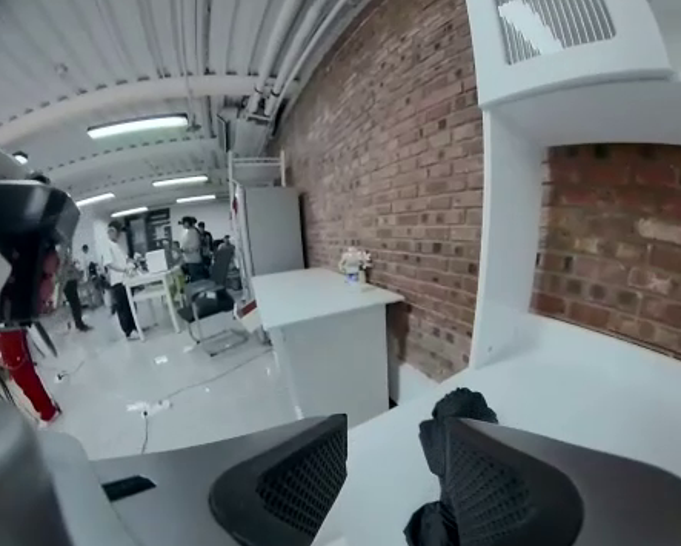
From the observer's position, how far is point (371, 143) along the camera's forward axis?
1189 millimetres

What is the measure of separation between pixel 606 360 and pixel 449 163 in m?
0.769

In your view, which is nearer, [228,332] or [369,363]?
[369,363]

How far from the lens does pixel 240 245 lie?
92.03 inches

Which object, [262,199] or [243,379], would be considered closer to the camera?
[243,379]

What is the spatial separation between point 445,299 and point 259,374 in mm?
1636

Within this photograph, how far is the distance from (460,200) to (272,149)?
3768 millimetres

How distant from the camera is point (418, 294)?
98.4 cm

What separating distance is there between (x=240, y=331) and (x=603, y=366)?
3.023m

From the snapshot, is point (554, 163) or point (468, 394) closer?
point (468, 394)

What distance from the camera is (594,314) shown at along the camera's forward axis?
0.348 metres

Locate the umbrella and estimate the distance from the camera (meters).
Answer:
(458, 405), 0.226 meters

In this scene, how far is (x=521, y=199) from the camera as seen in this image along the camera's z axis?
383 mm

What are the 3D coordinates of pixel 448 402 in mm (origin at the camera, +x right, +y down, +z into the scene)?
(134, 167, 249)

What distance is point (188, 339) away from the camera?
2584mm

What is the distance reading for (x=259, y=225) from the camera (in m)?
2.156

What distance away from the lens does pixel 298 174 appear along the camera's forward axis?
243.6cm

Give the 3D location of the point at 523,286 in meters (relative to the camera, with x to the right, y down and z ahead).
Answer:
(0.425, 0.022, 0.439)
